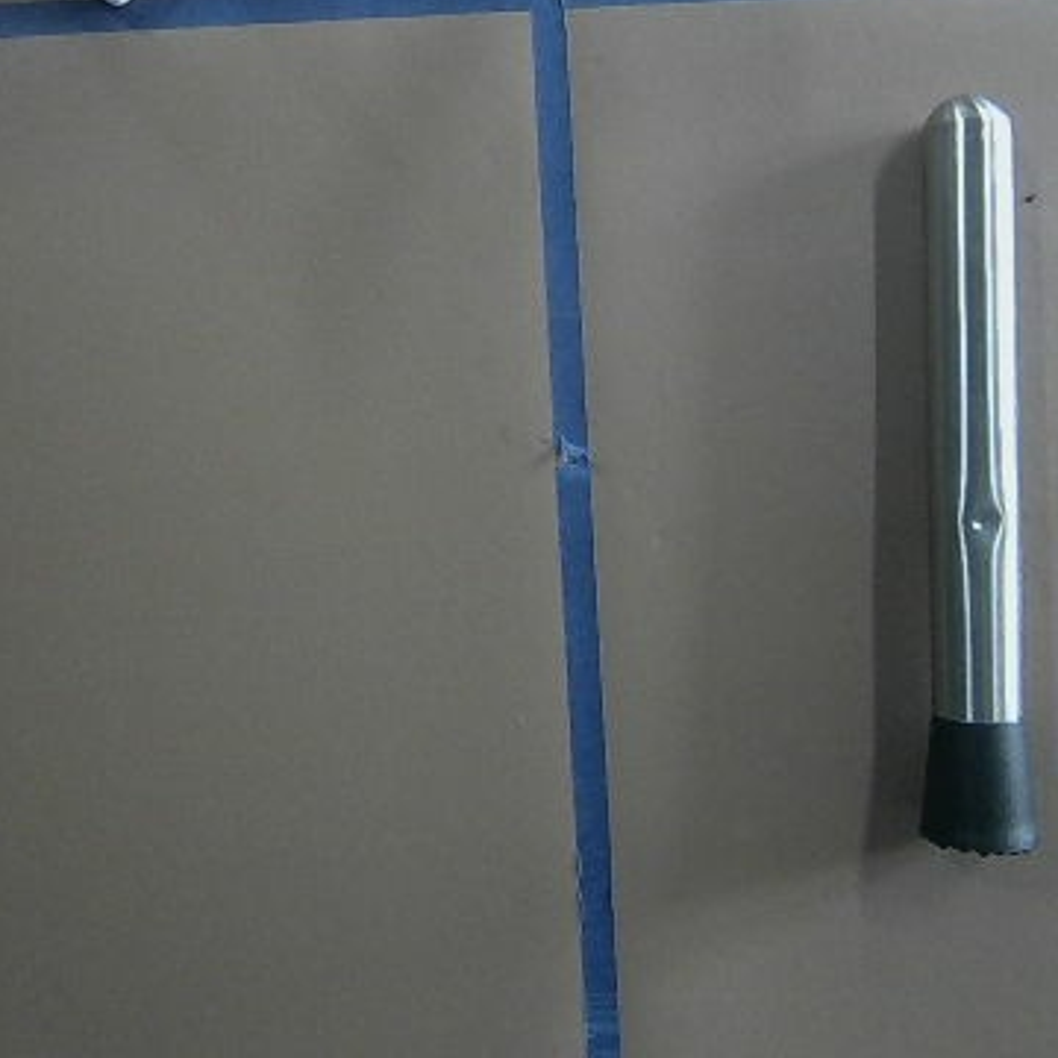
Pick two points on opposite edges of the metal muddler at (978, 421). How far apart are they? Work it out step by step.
Physical size ≈ 20.7 cm
Opposite edges: (978, 98), (978, 850)
Size in the image = 850 - 98 = 752 px
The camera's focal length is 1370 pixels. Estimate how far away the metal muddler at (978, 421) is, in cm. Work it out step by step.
Distance from the camera = focal length * physical size / size in the image = 1370 * 20.7 / 752 = 37.7 cm
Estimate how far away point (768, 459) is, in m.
0.395
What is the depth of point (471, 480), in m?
0.394
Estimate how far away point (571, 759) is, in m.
0.394
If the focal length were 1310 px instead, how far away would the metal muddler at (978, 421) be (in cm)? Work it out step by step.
Distance from the camera = focal length * physical size / size in the image = 1310 * 20.7 / 752 = 36.1 cm
